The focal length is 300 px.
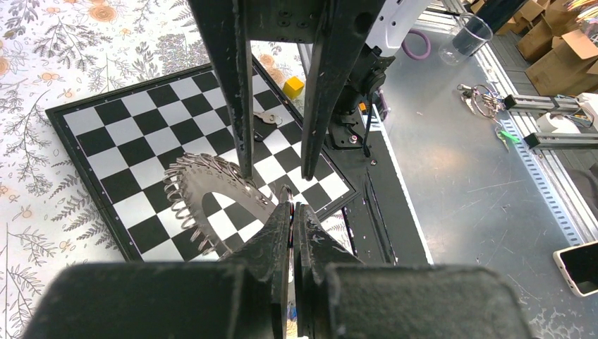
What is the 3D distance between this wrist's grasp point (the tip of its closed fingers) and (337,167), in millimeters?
338

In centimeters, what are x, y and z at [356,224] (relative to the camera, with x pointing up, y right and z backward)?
(-7.9, 8.6, -46.6)

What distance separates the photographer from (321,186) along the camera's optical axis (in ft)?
1.496

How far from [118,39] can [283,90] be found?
281mm

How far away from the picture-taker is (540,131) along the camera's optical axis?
730mm

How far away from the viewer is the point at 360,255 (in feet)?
1.458

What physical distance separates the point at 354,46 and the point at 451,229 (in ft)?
1.584

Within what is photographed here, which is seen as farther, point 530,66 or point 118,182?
point 530,66

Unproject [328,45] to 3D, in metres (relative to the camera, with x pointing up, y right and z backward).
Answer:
(0.050, 0.011, -0.118)

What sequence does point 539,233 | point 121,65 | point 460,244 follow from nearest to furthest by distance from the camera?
point 121,65
point 460,244
point 539,233

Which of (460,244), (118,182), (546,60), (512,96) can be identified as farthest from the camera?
(546,60)

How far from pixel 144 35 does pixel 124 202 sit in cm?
31.2

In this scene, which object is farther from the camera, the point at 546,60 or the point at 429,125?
the point at 546,60

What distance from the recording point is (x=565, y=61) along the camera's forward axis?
2263 millimetres

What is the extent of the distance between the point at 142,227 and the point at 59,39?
1.123ft

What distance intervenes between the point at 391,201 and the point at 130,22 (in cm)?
53.7

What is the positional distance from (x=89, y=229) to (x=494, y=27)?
2.907ft

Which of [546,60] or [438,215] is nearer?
[438,215]

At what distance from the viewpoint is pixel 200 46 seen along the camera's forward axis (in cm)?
53.9

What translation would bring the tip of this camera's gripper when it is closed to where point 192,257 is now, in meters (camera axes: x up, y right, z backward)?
(-0.081, -0.126, -0.208)

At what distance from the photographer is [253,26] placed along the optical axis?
0.507 ft

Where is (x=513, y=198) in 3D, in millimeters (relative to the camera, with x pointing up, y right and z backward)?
(-50, 421, -595)

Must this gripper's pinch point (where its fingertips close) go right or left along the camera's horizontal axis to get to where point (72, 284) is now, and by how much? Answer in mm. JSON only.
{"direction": "left", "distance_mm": 22}

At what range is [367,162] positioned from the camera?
0.524 metres

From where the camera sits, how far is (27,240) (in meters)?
0.334

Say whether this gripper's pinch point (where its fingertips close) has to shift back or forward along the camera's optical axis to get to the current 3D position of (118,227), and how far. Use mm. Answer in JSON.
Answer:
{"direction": "forward", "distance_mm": 199}

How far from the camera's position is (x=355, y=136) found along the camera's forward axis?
529 millimetres
